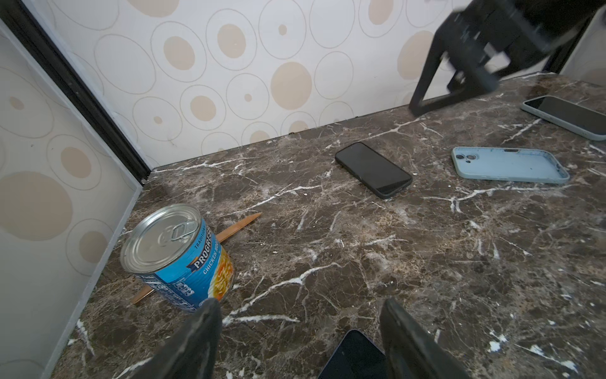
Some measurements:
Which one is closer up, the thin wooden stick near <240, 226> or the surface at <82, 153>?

thin wooden stick near <240, 226>

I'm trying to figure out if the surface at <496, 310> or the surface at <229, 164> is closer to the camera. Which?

surface at <496, 310>

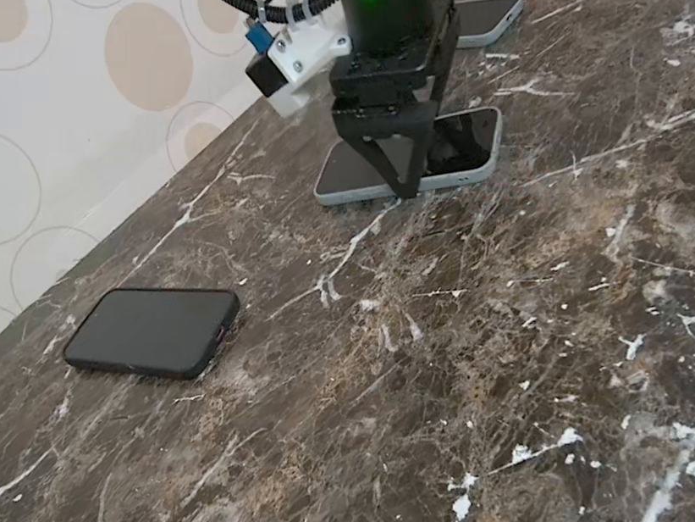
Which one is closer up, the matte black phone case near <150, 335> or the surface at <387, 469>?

surface at <387, 469>

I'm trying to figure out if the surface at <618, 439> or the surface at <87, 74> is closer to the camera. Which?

surface at <618, 439>

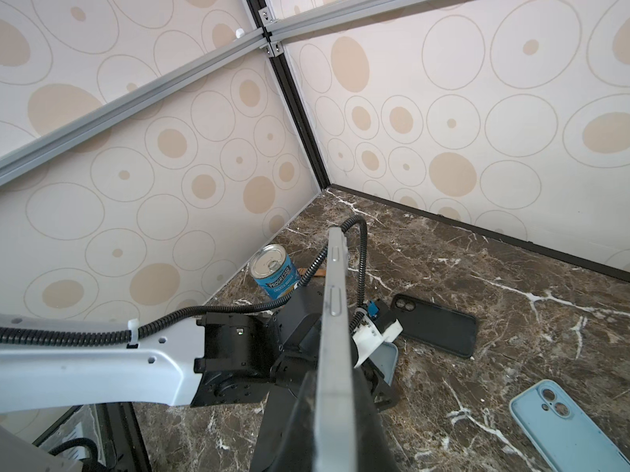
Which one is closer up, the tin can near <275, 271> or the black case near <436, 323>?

black case

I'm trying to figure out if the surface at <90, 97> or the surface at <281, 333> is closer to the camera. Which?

surface at <281, 333>

